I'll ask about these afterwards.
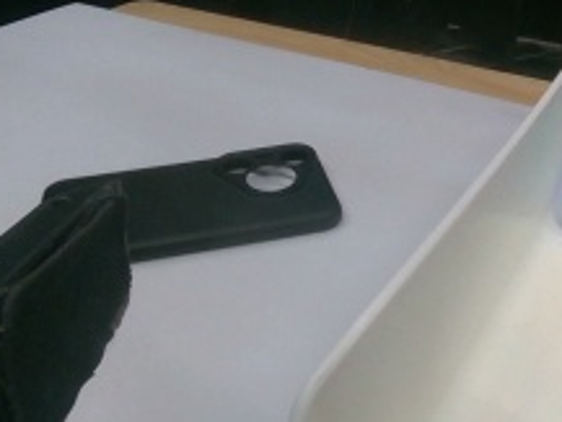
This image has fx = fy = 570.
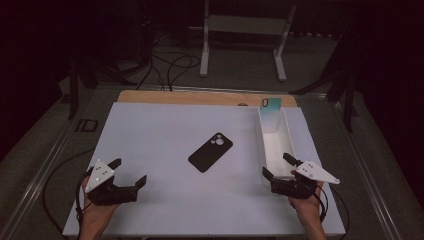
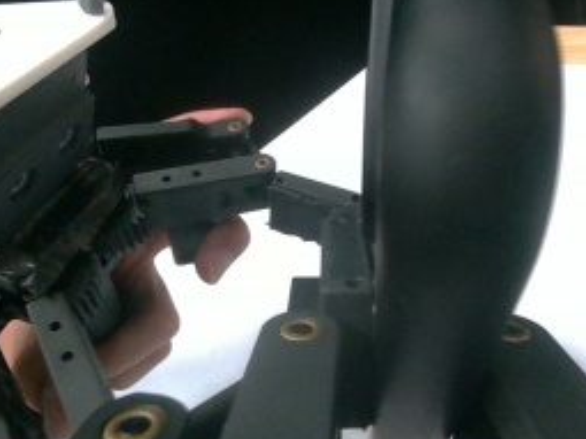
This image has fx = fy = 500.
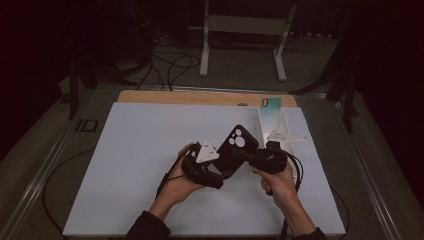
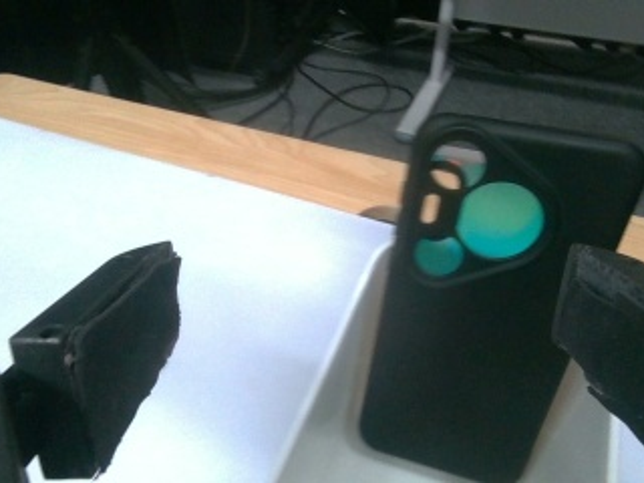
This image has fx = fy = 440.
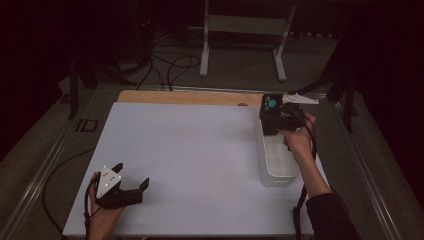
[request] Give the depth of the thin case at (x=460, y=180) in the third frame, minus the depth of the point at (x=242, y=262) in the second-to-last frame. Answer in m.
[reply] -0.269m
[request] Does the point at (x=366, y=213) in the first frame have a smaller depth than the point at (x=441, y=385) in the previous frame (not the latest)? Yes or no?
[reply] no
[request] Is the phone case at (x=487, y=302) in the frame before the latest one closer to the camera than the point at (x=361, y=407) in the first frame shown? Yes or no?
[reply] no
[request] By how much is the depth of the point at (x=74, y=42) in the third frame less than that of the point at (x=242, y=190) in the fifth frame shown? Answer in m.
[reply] 0.236m
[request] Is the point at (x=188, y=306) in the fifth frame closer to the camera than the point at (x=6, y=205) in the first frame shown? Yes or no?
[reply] yes
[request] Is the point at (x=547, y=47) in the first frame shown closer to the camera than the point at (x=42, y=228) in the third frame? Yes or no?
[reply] no
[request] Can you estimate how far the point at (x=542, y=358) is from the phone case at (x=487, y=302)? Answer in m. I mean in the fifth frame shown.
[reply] around 0.033m
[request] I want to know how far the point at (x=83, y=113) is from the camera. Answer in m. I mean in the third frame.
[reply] around 0.150m
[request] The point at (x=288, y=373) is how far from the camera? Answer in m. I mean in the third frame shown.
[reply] around 0.062m
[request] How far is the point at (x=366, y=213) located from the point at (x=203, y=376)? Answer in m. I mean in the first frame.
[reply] around 0.131m
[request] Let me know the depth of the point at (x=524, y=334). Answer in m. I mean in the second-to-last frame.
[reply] around 0.173m
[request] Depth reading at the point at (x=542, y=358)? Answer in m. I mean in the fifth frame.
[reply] around 0.175m
